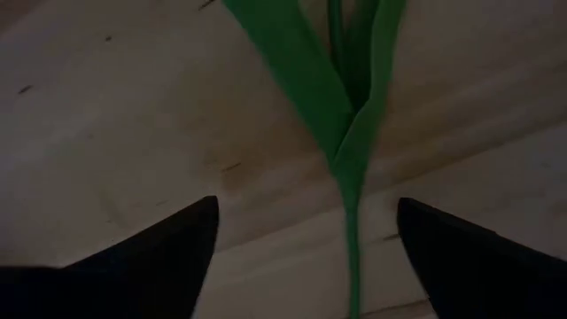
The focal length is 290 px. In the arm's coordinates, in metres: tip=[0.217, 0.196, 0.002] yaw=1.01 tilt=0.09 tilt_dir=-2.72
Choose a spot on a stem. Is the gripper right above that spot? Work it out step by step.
Stem: at (353, 239)
Going straight down, the gripper lands at: (311, 204)
Gap right in the picture ≈ 0.017 m
Gap up in the picture ≈ -0.016 m
Picture right, in the arm's axes = (cos(yaw), sin(yaw)) = (cos(1.01), sin(1.01)) = (0.532, 0.847)
Picture up, in the arm's axes = (-sin(yaw), cos(yaw)) = (-0.847, 0.532)
Move = gap right · picture right + gap up · picture up = 0.017 · (0.532, 0.847) + (-0.016) · (-0.847, 0.532) = (0.023, 0.006) m
Goal = tip + move = (0.217, 0.196) + (0.023, 0.006) = (0.240, 0.202) m
Distance to move = √(0.023² + 0.006²) = 0.024 m
Lined up (within 0.02 m)? 0.024 ≥ 0.02, so no
